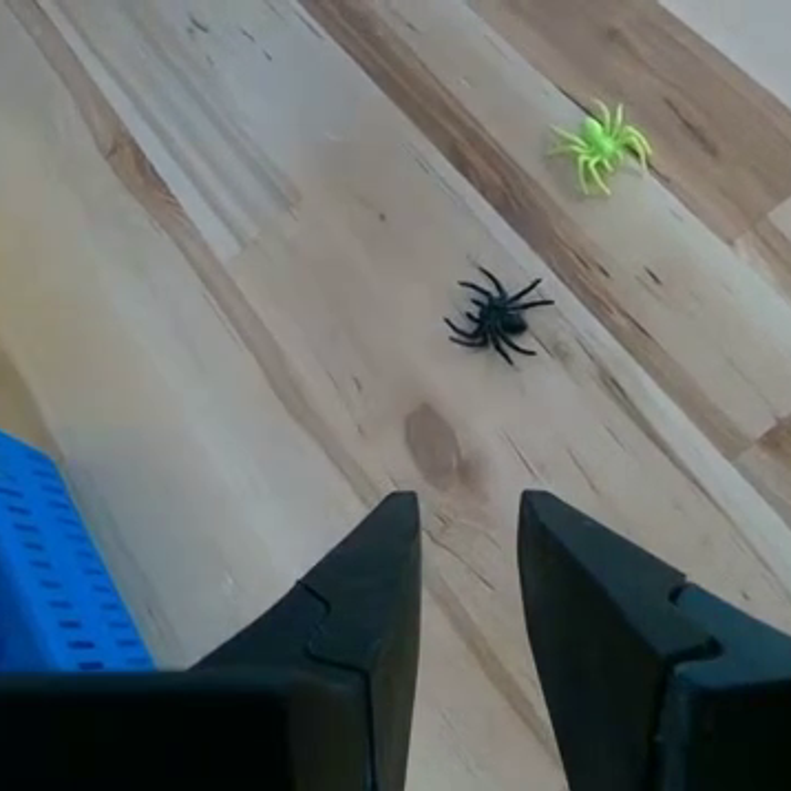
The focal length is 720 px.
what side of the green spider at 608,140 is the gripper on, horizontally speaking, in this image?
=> left
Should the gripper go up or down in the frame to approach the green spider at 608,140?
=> up
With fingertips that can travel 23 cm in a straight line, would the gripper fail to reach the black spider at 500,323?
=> no
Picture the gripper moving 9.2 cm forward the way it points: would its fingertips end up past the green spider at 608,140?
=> no
